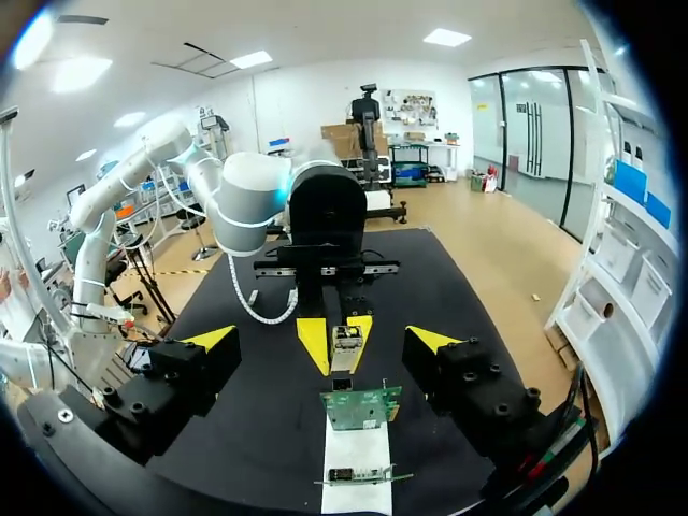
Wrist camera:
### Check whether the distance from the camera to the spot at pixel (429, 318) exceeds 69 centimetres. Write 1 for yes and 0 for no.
0

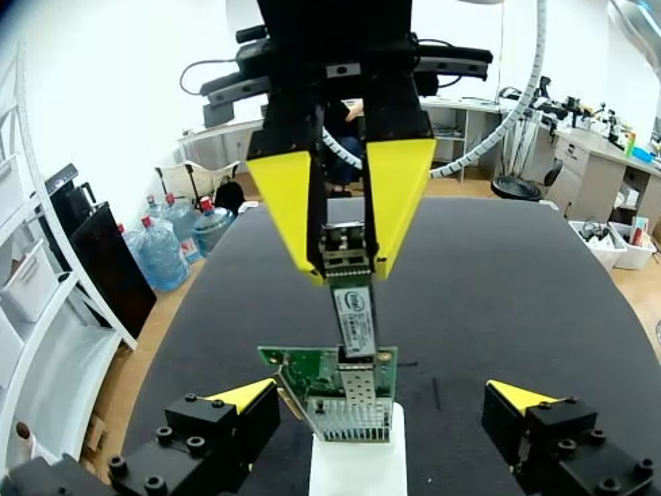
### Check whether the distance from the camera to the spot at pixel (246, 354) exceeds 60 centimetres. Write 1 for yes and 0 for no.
0

